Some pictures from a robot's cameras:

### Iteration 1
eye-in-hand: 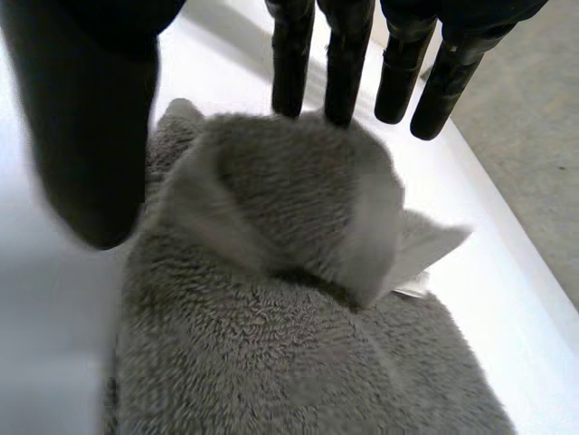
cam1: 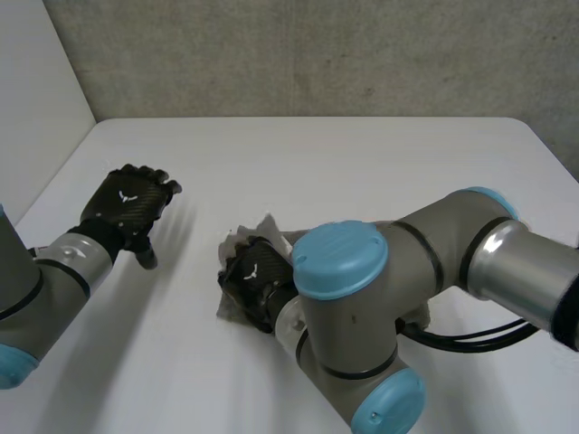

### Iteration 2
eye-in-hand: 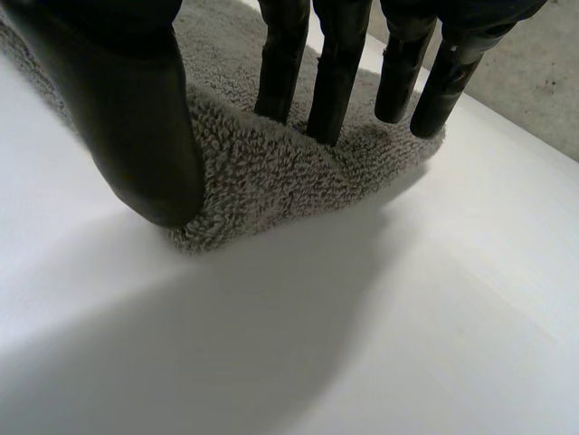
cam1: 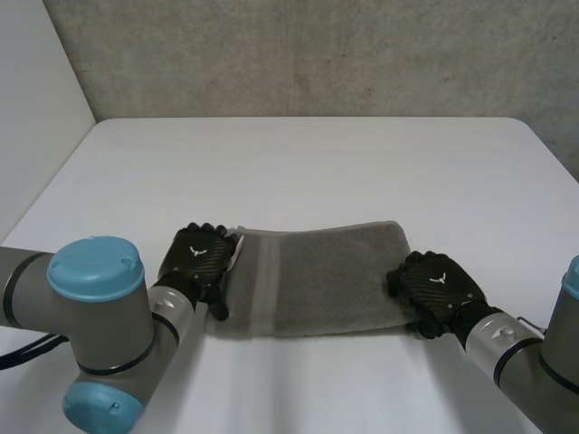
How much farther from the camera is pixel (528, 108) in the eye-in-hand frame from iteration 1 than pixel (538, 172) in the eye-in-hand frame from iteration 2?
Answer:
6.6 inches
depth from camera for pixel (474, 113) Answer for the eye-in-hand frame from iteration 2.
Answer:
about 22.1 inches
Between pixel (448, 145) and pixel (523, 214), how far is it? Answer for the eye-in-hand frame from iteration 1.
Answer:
about 7.2 inches
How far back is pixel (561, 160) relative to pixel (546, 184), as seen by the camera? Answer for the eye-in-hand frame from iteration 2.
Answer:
about 3.3 inches
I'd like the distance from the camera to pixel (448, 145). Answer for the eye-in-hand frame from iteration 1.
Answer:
about 24.6 inches
